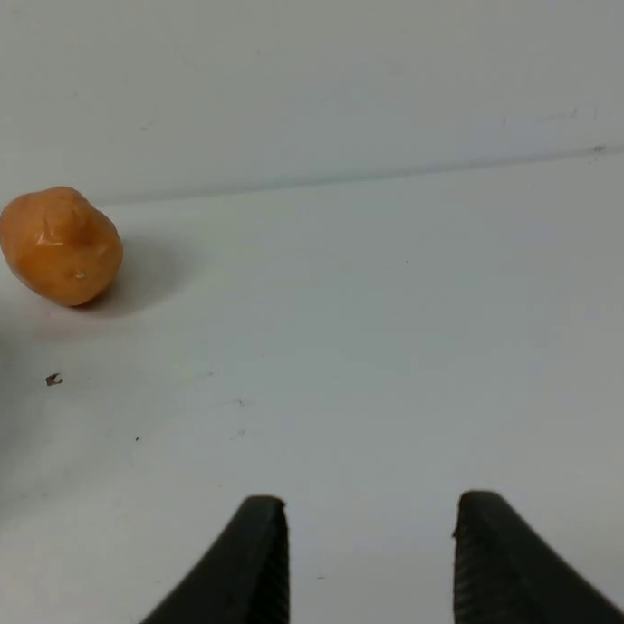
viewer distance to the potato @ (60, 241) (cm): 38.9
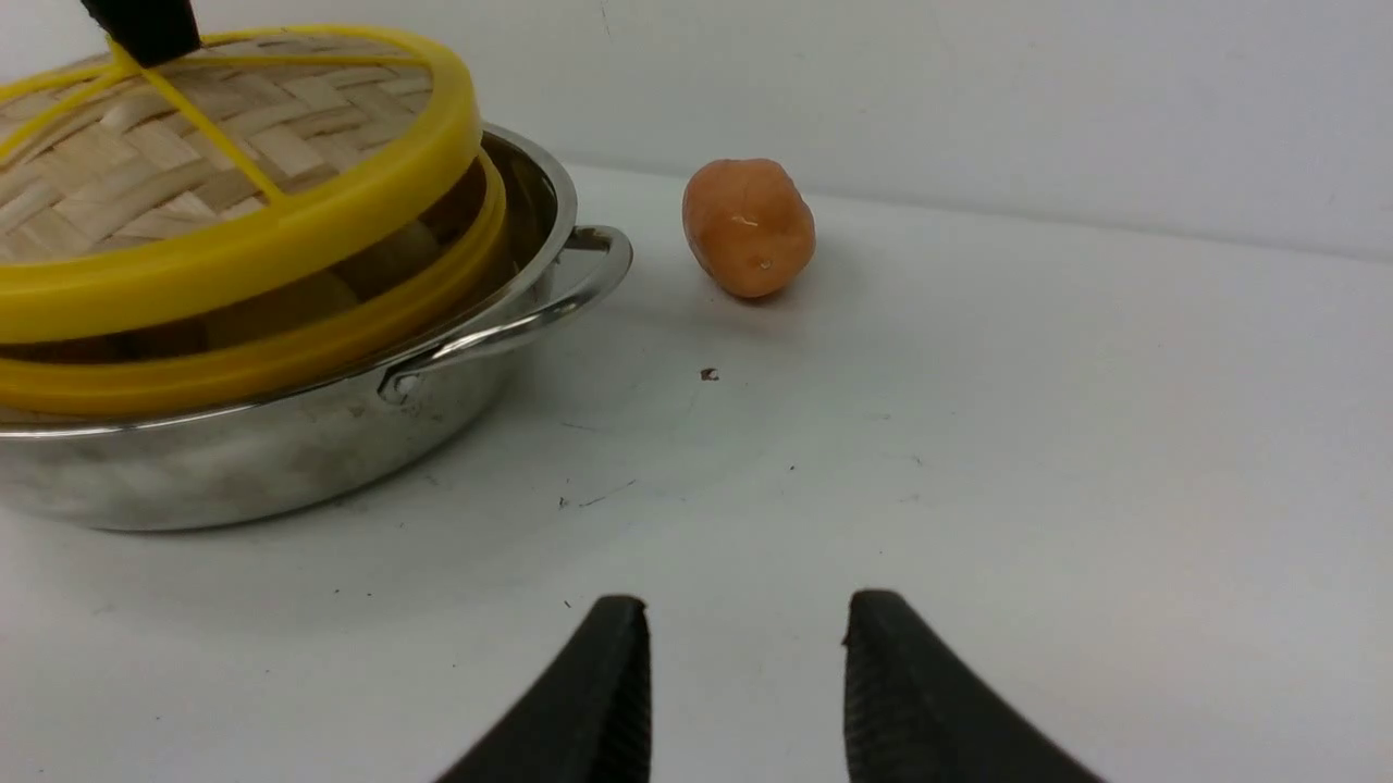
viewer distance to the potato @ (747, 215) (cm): 40.9
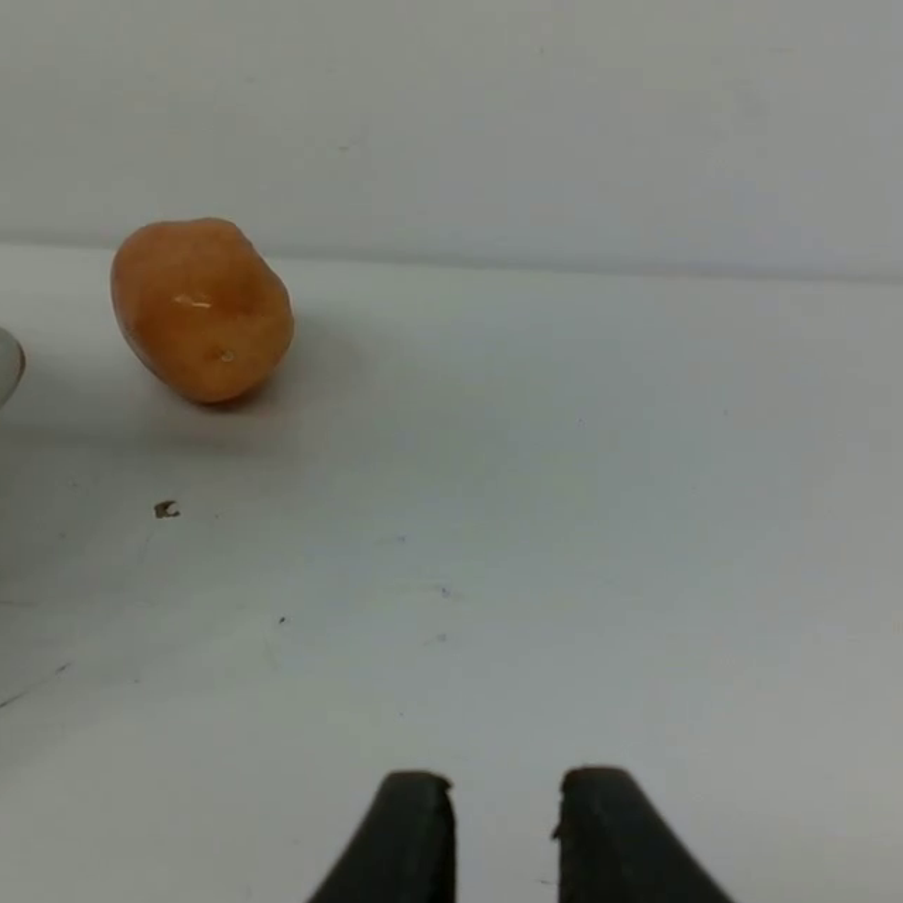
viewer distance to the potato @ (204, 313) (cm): 39.9
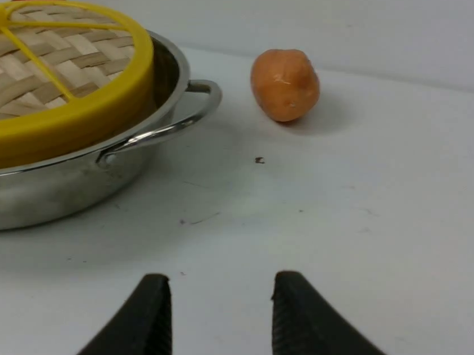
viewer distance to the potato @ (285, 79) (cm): 41.1
